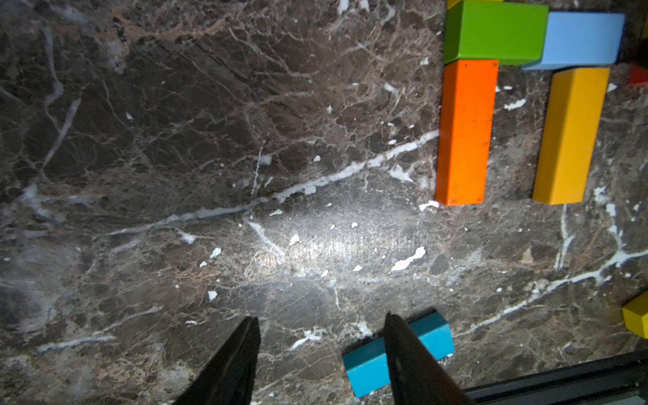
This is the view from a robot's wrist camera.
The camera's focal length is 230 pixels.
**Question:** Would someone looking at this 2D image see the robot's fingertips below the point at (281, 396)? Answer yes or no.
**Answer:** No.

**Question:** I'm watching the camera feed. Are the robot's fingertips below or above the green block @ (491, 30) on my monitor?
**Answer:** Below.

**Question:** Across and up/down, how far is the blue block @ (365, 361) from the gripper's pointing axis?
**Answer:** 3.7 cm right / 10.2 cm down.

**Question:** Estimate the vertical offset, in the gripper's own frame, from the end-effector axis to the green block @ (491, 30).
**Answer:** 11.1 cm up.

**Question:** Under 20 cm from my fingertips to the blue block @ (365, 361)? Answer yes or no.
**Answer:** Yes.

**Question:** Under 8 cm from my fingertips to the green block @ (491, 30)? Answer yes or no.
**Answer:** No.

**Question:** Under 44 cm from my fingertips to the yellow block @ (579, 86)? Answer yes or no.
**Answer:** Yes.

